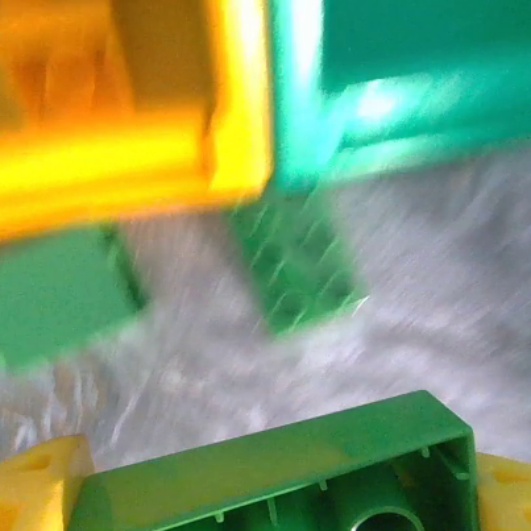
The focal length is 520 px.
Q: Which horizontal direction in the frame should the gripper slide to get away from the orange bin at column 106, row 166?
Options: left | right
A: right
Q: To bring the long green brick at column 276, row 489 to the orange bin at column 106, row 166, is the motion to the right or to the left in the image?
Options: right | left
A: left
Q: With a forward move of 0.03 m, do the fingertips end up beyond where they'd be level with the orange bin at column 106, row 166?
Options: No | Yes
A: No
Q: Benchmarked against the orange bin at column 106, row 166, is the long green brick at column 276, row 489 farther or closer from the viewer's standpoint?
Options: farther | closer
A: closer
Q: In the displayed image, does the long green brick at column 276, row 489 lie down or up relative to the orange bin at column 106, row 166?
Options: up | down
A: down
